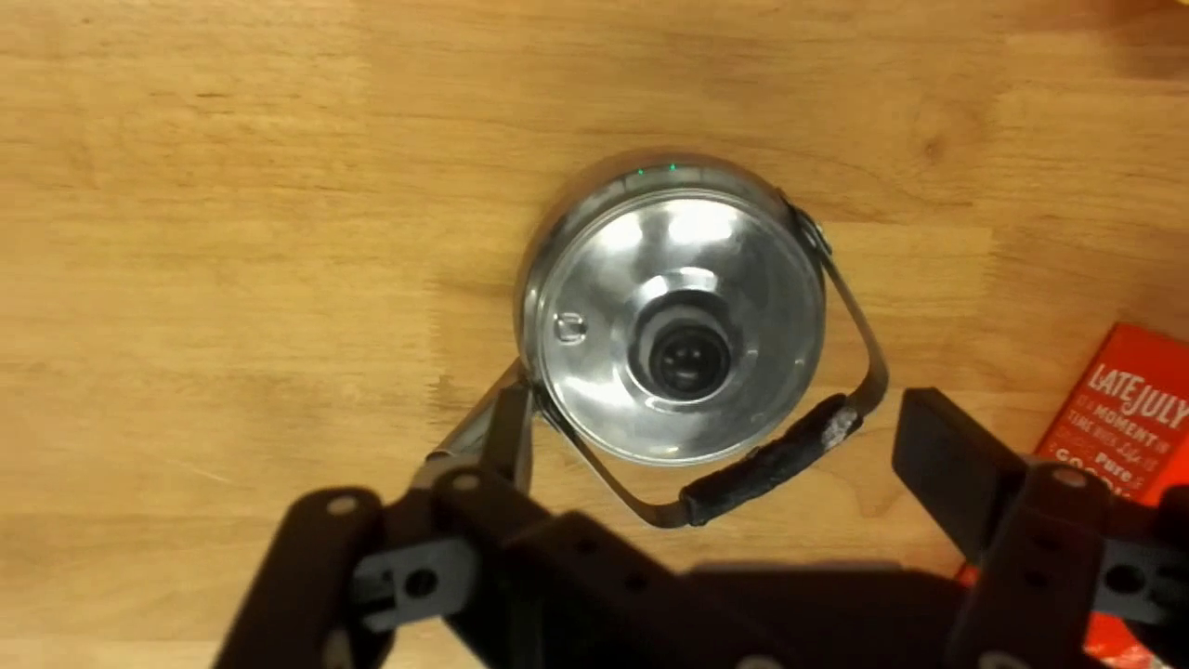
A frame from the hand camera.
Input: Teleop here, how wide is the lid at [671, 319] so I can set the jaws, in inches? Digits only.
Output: 3.7
